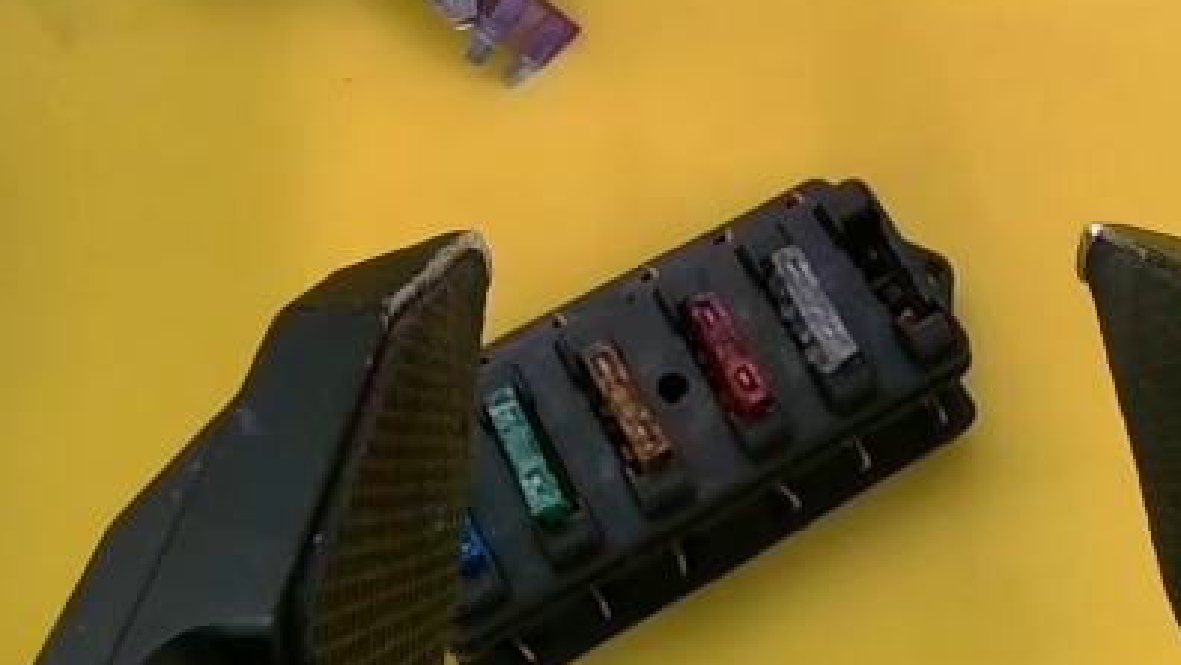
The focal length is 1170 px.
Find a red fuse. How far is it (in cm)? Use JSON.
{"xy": [735, 374], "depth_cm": 17.7}
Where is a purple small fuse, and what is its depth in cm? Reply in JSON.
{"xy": [517, 22], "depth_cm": 22.6}
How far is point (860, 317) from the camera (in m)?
0.185
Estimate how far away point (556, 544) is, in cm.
17.0
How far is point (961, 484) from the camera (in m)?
0.194
